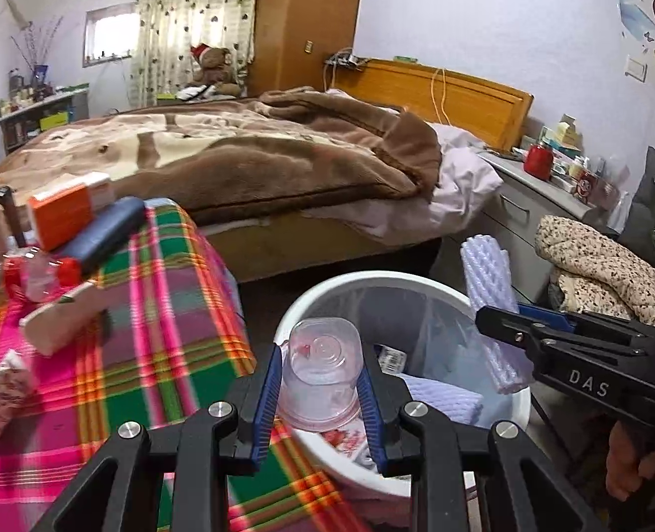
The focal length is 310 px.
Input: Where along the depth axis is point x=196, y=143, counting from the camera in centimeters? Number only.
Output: 76.3
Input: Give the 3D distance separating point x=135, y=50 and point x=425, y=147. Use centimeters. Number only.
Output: 240.3
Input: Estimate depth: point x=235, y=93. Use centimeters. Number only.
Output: 214.2
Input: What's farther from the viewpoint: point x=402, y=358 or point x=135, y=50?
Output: point x=135, y=50
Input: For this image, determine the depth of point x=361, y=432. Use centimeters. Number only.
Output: 22.2
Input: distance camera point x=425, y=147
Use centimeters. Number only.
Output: 84.9
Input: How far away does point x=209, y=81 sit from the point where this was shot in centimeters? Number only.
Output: 202.6
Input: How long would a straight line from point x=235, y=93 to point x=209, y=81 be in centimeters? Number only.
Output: 24.6
